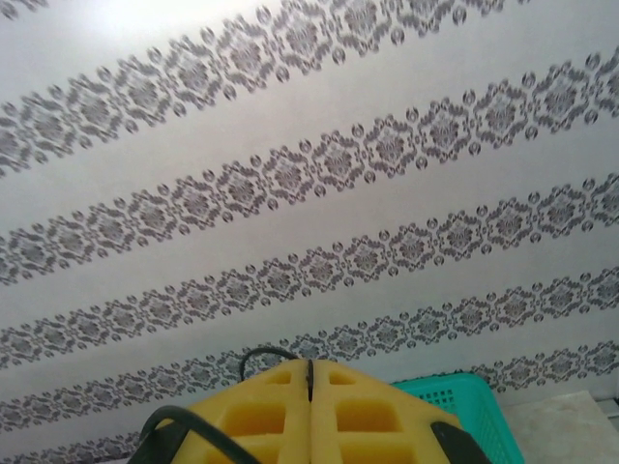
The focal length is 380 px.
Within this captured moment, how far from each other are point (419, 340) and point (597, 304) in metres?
0.24

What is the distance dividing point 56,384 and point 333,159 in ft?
1.89

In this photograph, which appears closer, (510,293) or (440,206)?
(440,206)

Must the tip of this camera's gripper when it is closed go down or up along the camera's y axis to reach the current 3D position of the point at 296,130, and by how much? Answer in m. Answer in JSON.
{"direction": "up", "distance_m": 0.150}

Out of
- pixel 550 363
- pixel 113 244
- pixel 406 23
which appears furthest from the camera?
pixel 550 363

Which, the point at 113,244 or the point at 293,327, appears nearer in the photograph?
the point at 113,244

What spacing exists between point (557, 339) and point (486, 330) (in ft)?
0.35

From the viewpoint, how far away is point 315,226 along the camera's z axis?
1.544 feet

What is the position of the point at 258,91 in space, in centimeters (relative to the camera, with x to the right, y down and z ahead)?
(-5.3, -15.2, 39.7)

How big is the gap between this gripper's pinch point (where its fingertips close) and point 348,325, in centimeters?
46.2

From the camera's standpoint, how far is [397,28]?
1.202 ft

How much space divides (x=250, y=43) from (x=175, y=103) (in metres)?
0.10

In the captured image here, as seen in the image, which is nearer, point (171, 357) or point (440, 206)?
point (440, 206)

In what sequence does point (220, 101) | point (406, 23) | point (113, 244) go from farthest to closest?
point (113, 244)
point (220, 101)
point (406, 23)

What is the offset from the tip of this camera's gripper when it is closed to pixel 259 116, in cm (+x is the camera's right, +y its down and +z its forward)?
(-5.5, -16.4, 31.6)

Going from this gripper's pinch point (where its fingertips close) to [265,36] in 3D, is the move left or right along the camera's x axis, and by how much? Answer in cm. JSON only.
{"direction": "left", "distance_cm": 4.4}

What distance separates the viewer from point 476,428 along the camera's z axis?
55.1 centimetres

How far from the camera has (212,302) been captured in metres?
0.53

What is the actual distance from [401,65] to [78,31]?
0.33 metres

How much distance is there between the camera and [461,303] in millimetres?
519

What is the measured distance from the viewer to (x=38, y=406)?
63.8 centimetres

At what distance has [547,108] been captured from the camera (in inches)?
15.60

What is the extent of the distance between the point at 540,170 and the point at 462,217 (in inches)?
3.82

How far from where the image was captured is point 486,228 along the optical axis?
465 millimetres

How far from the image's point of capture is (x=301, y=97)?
15.71 inches

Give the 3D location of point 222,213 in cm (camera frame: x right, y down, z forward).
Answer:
(-10.6, -2.8, 46.5)

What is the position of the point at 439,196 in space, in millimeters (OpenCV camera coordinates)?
(153, -46, 447)
